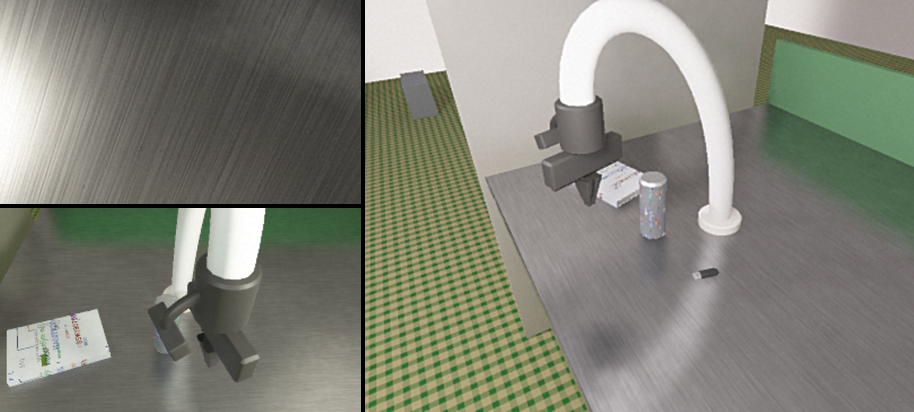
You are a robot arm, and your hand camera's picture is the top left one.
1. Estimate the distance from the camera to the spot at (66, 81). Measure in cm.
It's about 25.2 cm away.
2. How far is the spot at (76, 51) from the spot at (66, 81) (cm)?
Looks like 1.5 cm.
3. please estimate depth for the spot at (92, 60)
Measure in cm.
Roughly 25.0 cm from the viewpoint.
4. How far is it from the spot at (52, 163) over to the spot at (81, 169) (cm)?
About 1.4 cm apart.
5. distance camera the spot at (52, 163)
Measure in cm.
26.4 cm.
